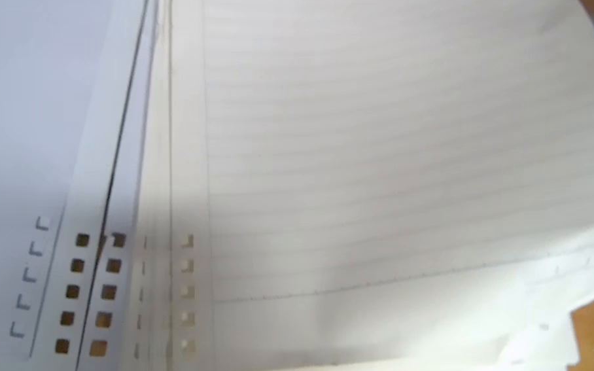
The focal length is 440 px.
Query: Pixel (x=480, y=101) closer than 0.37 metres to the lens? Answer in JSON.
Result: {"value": true}
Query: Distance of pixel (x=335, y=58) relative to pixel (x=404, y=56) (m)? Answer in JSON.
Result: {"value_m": 0.035}
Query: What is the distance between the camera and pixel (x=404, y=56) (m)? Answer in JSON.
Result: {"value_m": 0.226}
